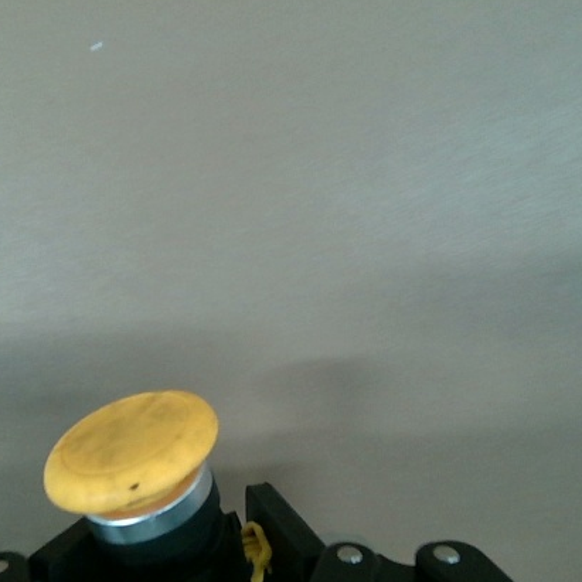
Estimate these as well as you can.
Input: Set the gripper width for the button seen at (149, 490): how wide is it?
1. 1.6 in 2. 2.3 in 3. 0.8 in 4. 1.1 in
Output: 1
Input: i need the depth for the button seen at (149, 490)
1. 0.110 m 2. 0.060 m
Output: 1
